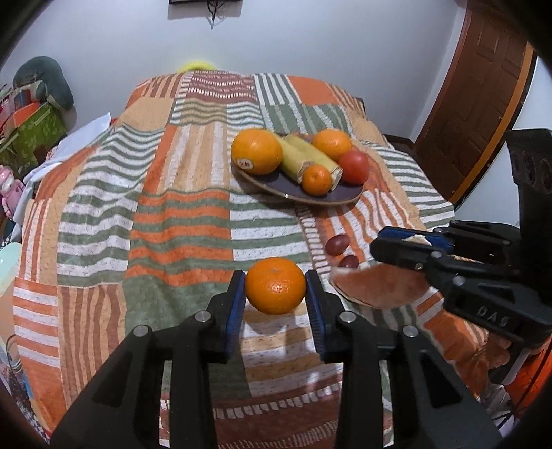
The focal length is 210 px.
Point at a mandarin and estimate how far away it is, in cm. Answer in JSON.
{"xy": [275, 285], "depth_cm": 10.3}
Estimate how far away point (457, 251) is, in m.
0.119
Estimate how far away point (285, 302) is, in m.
0.101
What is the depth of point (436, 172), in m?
1.619
